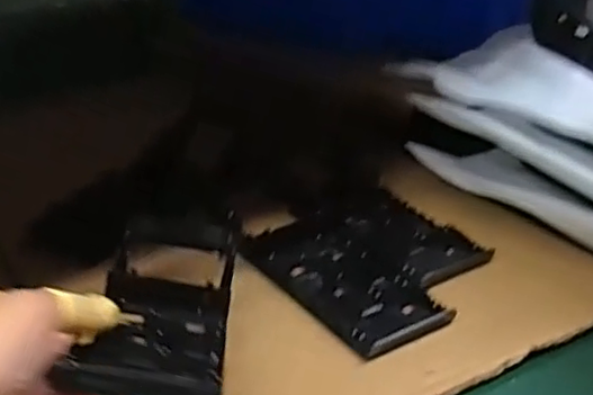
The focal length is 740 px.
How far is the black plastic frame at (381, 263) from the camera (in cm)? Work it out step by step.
Endpoints: (285, 225), (446, 326)
Actual size ≈ 14.0 cm
Apparent size = sqrt((446 - 285)^2 + (326 - 225)^2) = 190 px
Depth = focal length * actual size / apparent size = 740 * 14.0 / 190 = 54.5 cm
